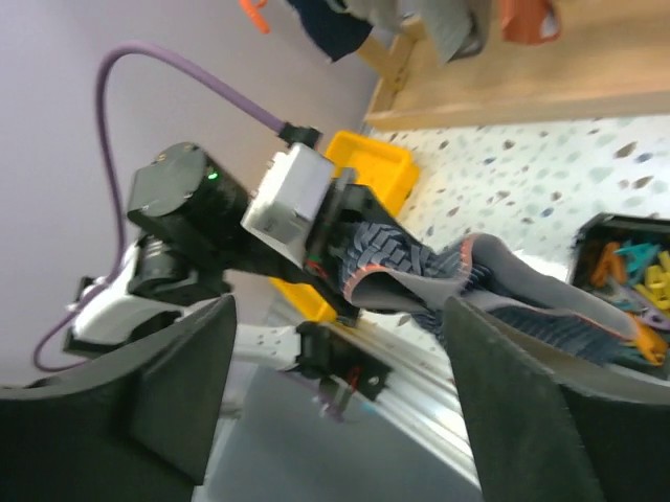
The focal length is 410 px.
Measured from the camera, pixel <305, 338> is 26.4in away.
The picture puts pixel <121, 388> at a depth of 2.9in.
Pixel <235, 375> lies at roughly 37.9in from the camera.
Pixel <459, 378> lies at roughly 5.2in from the camera.
The estimated depth of pixel <587, 154> from the camera is 22.9in.
Out of pixel <28, 205> and pixel <108, 461>, the one further from the camera is pixel <28, 205>.
Going straight from pixel <459, 378> to pixel <305, 338> covers 21.9in.
